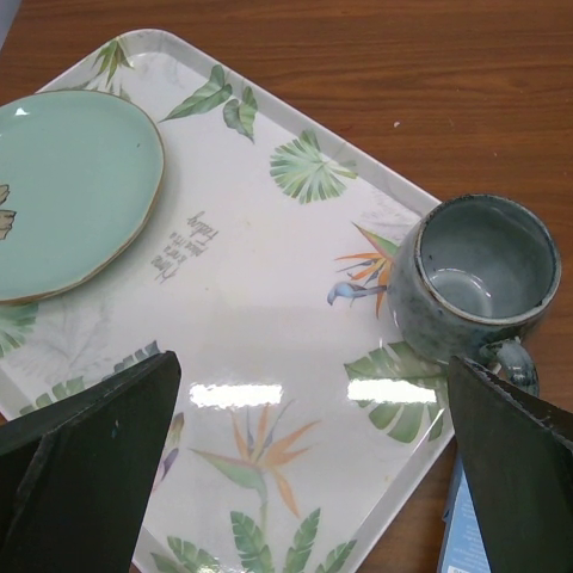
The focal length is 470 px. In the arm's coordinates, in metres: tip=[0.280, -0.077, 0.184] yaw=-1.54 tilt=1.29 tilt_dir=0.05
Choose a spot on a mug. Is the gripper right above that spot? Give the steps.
Mug: at (474, 281)
Going straight down, the gripper lands at: (334, 439)
Gap right in the picture: about 0.099 m
Gap up in the picture: about 0.105 m
Picture right, in the arm's axes = (cos(yaw), sin(yaw)) = (cos(-1.54), sin(-1.54)) = (0.031, -1.000)
Picture up, in the arm's axes = (-sin(yaw), cos(yaw)) = (1.000, 0.031)
Move = gap right * picture right + gap up * picture up = 0.099 * (0.031, -1.000) + 0.105 * (1.000, 0.031) = (0.108, -0.096) m
Target = tip + move = (0.280, -0.077) + (0.108, -0.096) = (0.388, -0.173) m
Length of the move = sqrt(0.108^2 + (-0.096)^2) = 0.144 m
Lined up (within 0.02 m)? 0.144 >= 0.02, so no
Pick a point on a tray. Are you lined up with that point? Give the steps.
Tray: at (309, 429)
Going straight down, the gripper lands at: (334, 439)
Gap right in the picture: about -0.016 m
Gap up in the picture: about 0.006 m
Picture right, in the arm's axes = (cos(yaw), sin(yaw)) = (cos(-1.54), sin(-1.54)) = (0.031, -1.000)
Picture up, in the arm's axes = (-sin(yaw), cos(yaw)) = (1.000, 0.031)
Move = gap right * picture right + gap up * picture up = -0.016 * (0.031, -1.000) + 0.006 * (1.000, 0.031) = (0.006, 0.016) m
Target = tip + move = (0.280, -0.077) + (0.006, 0.016) = (0.286, -0.061) m
Length of the move = sqrt(0.006^2 + 0.016^2) = 0.017 m
Lined up (within 0.02 m)? 0.017 < 0.02, so yes
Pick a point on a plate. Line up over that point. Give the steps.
Plate: at (55, 176)
Going straight down, the gripper lands at: (334, 439)
Gap right in the picture: about -0.228 m
Gap up in the picture: about 0.205 m
Picture right, in the arm's axes = (cos(yaw), sin(yaw)) = (cos(-1.54), sin(-1.54)) = (0.031, -1.000)
Picture up, in the arm's axes = (-sin(yaw), cos(yaw)) = (1.000, 0.031)
Move = gap right * picture right + gap up * picture up = -0.228 * (0.031, -1.000) + 0.205 * (1.000, 0.031) = (0.198, 0.234) m
Target = tip + move = (0.280, -0.077) + (0.198, 0.234) = (0.478, 0.157) m
Length of the move = sqrt(0.198^2 + 0.234^2) = 0.307 m
Lined up before moving (within 0.02 m)? 0.307 >= 0.02, so no
